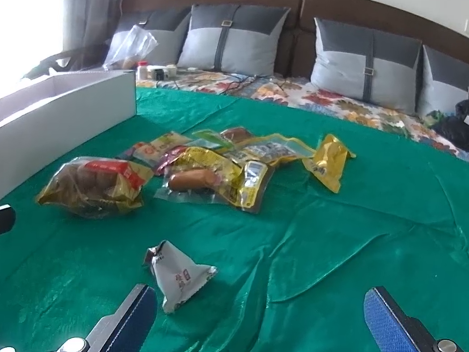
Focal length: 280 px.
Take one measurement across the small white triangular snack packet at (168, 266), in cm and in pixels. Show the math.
Actual span ≈ 4.9 cm
Edges: (151, 247), (194, 294)
Span in the image = sqrt((194 - 151)^2 + (294 - 247)^2) = 64 px
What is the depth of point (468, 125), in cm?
94.1
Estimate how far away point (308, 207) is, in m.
0.324
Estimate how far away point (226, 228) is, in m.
0.280
